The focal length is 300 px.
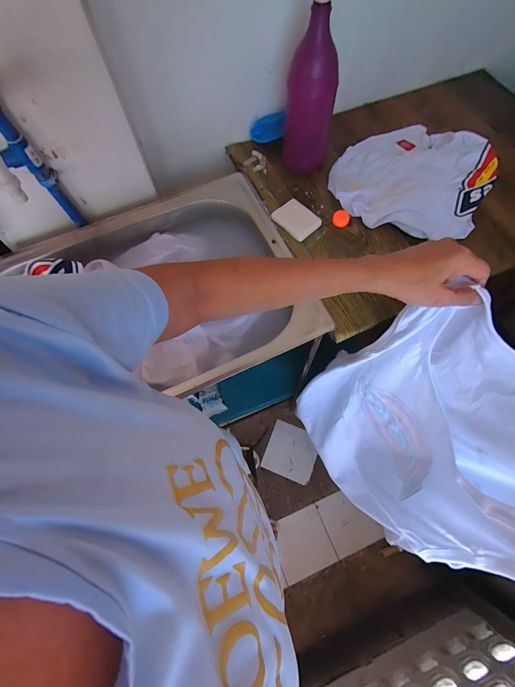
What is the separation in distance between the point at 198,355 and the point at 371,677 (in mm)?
1052

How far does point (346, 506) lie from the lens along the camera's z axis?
1138mm

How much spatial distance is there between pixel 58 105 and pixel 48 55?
5.4 cm

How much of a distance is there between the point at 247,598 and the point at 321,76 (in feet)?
2.21

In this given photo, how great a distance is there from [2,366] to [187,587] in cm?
14.7

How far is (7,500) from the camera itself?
0.13 m

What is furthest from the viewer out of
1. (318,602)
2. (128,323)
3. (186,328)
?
(318,602)

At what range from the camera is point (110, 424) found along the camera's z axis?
0.18 metres

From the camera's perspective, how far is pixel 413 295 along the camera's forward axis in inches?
12.71

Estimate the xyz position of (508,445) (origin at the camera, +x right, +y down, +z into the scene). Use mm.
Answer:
(300, 122, 361)

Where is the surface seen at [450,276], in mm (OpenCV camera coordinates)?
(201, -69, 315)

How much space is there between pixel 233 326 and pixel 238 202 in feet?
0.86

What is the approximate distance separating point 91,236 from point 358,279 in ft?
1.76

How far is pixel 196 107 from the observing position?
54.9 centimetres

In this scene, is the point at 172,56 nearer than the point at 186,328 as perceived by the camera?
No

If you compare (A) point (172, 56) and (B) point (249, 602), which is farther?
(A) point (172, 56)

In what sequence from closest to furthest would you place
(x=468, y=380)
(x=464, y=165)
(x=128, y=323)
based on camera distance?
(x=128, y=323) → (x=468, y=380) → (x=464, y=165)

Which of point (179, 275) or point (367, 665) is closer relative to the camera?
point (179, 275)

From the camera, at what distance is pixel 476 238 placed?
564 mm

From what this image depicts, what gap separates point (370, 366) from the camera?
554 mm

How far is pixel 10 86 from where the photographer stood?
40.4 cm

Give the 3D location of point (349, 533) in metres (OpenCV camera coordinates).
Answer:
(0.335, 0.694, 1.105)

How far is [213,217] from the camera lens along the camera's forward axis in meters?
0.64
